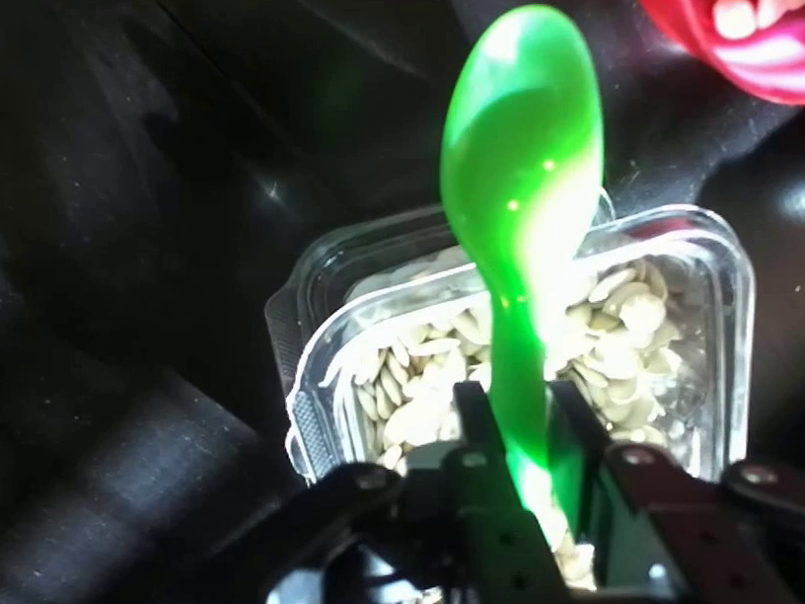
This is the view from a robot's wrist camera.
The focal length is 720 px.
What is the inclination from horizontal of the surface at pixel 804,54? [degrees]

69°

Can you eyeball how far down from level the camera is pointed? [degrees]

61°

